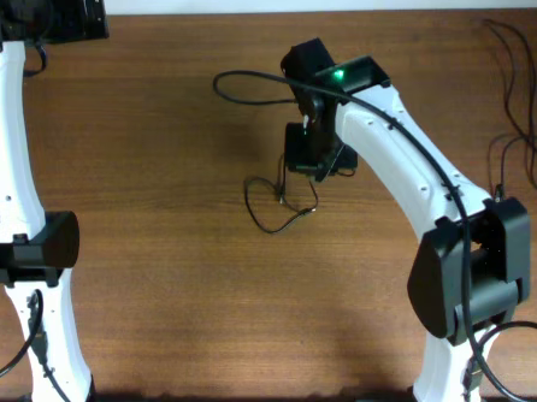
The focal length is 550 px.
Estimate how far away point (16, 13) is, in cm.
46.8
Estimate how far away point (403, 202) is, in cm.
54.0
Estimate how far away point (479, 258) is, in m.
0.519
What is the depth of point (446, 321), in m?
0.493
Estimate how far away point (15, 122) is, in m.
0.495
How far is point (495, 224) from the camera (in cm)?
50.7
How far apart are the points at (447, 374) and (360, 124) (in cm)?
28.4
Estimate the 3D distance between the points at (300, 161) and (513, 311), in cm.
33.4
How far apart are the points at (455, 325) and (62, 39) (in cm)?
50.7
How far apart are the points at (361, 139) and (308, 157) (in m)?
0.189
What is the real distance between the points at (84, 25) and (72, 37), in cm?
2.0
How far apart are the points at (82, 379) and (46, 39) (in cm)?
41.4
